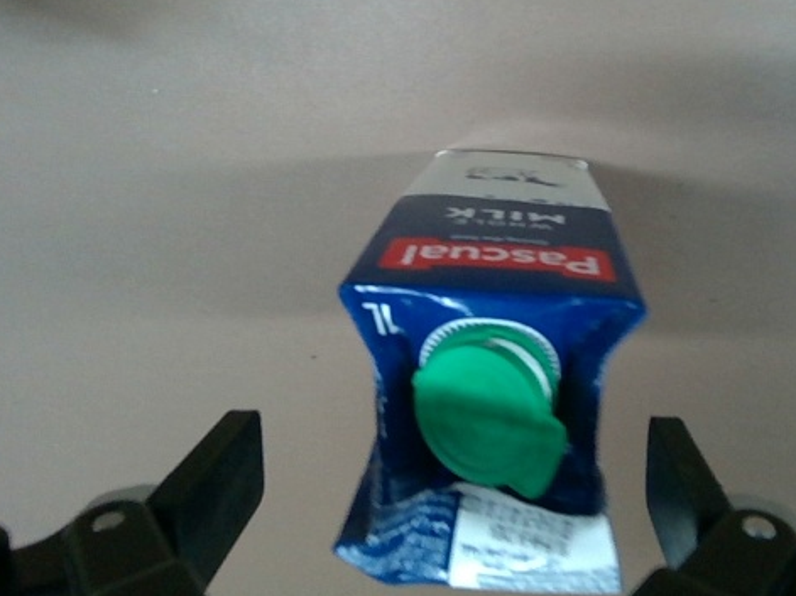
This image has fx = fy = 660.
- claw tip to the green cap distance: 3.9 centimeters
